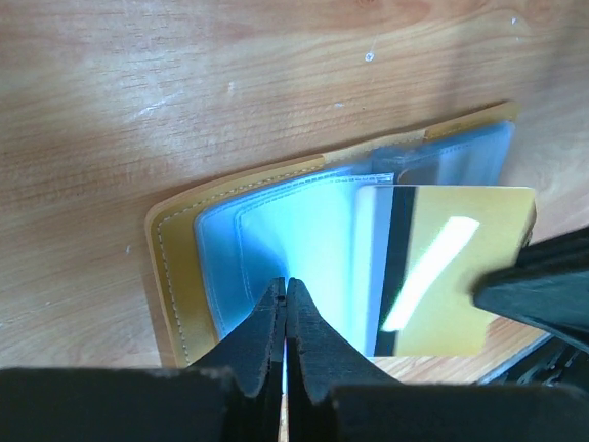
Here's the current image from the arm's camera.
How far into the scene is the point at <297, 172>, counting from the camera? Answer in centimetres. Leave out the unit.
13.7
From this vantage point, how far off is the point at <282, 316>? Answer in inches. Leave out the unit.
4.3
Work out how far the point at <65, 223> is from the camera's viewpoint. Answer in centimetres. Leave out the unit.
10.5
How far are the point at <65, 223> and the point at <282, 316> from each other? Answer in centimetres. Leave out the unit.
5.7
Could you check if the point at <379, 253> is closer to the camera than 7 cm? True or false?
false
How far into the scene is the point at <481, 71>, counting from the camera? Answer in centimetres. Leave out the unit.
16.6
